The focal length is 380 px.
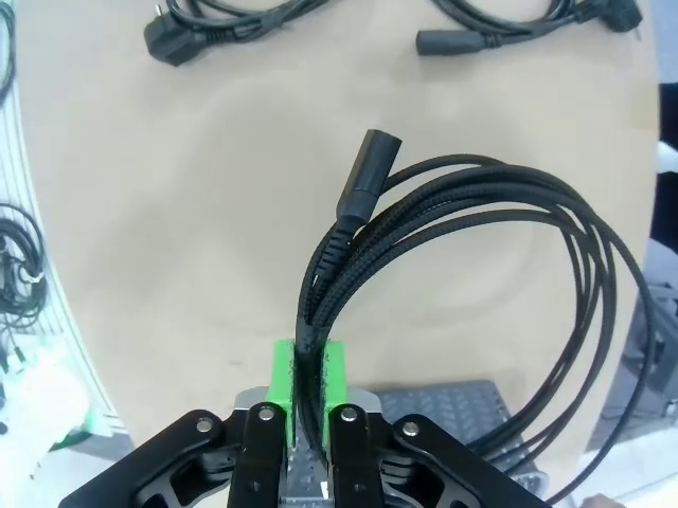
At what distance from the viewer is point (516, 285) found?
30.7 cm

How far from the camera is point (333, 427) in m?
0.095

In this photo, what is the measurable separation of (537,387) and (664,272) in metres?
1.385

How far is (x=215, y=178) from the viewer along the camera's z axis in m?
0.286

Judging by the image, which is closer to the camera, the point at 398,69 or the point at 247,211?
the point at 398,69

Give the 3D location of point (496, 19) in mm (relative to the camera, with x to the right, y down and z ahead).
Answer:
(110, -171, 216)

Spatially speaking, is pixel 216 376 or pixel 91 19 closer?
pixel 91 19

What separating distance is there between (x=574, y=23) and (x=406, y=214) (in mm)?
250

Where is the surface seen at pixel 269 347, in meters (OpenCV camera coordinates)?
(-0.064, 0.077, 0.344)

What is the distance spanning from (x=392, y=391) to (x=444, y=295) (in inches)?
4.37

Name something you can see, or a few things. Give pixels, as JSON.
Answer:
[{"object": "held cable", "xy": [479, 191]}]

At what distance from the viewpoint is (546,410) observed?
363 millimetres

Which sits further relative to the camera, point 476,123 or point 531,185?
point 476,123

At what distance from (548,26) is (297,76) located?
18.9cm

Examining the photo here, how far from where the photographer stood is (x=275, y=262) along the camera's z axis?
31.1 centimetres

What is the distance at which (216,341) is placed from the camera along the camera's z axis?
34.6cm

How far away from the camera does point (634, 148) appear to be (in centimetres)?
25.1

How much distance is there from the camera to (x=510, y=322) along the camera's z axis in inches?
12.64
